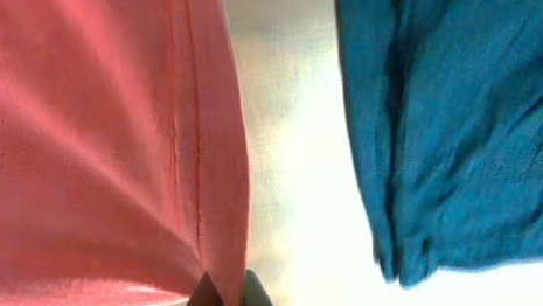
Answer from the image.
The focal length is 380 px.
How far off is the point at (299, 25) from whoever took this picture?
(A) 12 centimeters (B) 24 centimeters
(B)
Let me know the depth of the point at (502, 227).
(A) 33 centimeters (B) 69 centimeters
(A)
How far does the camera sit from the point at (458, 39)?
(A) 36 centimeters (B) 54 centimeters (C) 24 centimeters
(C)
Which one's further back, the point at (496, 303) or the point at (352, 194)?
(A) the point at (352, 194) (B) the point at (496, 303)
(B)
Tell me how far into the scene the point at (529, 214) sits, measured from the camera.
(A) 19 centimeters (B) 33 centimeters
(B)
